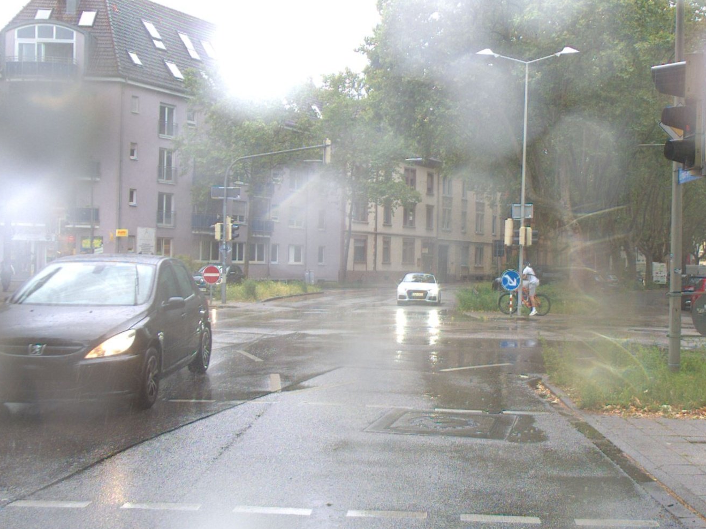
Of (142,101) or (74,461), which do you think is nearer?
(74,461)

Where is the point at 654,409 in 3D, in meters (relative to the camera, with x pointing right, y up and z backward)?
(3.22, -1.48, -9.02)

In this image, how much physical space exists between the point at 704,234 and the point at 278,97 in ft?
154

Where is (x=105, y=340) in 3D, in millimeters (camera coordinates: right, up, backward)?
(-2419, -710, -8678)

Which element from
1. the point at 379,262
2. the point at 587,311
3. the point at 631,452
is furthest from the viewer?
the point at 379,262

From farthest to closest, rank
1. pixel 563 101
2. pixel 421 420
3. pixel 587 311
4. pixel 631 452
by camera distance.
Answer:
pixel 563 101 > pixel 587 311 > pixel 421 420 > pixel 631 452

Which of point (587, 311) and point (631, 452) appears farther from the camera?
point (587, 311)

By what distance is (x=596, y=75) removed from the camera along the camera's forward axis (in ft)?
120

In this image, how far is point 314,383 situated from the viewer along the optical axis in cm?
1051

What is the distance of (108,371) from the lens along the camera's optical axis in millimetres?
8595

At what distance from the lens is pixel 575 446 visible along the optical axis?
731cm

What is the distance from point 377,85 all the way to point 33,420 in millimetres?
27674

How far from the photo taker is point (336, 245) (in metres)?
72.6

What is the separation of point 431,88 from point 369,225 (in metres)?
41.6

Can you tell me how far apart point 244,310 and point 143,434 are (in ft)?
74.8

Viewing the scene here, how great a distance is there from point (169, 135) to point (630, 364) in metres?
50.1

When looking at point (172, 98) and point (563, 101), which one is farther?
point (172, 98)

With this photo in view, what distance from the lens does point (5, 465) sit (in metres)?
8.34

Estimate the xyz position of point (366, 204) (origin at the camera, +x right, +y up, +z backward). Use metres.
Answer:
(0.97, 4.19, -63.20)

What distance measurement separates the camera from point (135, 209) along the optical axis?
54.9 meters

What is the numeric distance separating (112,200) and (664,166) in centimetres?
4981

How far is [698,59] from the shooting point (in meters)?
6.98

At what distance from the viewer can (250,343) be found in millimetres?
30203
